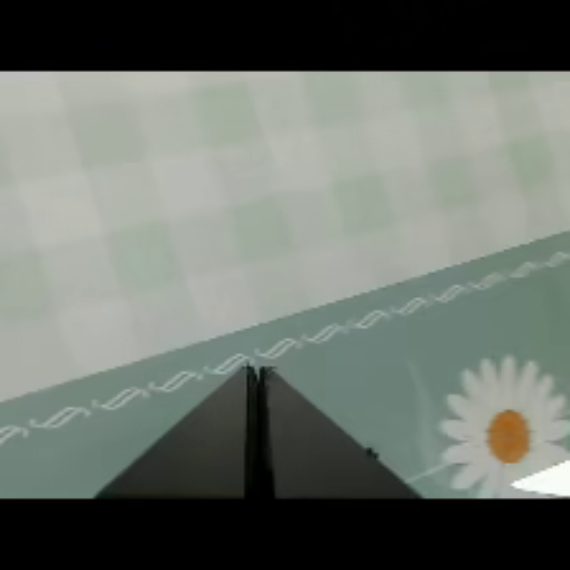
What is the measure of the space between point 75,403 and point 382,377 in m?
0.197

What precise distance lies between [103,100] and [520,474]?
14.94 inches

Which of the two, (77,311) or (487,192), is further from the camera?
(487,192)

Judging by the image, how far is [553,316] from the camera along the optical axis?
0.463 metres

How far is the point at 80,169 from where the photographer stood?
0.353m

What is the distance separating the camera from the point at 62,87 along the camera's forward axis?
1.141 feet

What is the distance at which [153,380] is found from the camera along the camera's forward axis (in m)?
0.359

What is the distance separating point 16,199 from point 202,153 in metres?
0.112

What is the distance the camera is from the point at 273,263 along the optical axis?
1.278ft

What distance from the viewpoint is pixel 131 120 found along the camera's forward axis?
0.360m

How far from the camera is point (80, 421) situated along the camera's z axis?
1.127ft

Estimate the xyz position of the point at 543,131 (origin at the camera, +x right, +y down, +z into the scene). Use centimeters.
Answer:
(21.3, -12.6, 46.9)

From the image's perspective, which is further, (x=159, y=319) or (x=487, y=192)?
(x=487, y=192)

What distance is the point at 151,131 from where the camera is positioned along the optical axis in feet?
1.195

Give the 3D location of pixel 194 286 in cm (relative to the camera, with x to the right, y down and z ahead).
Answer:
(-4.3, -0.5, 37.1)

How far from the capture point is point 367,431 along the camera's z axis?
0.403 meters

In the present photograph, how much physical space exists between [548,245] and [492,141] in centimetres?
9.1

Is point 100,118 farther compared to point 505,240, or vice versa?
point 505,240

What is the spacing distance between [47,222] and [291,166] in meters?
0.156

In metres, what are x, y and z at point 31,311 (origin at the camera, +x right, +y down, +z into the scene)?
(-0.130, 0.009, 0.339)

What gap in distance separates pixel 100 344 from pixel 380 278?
18.8 cm
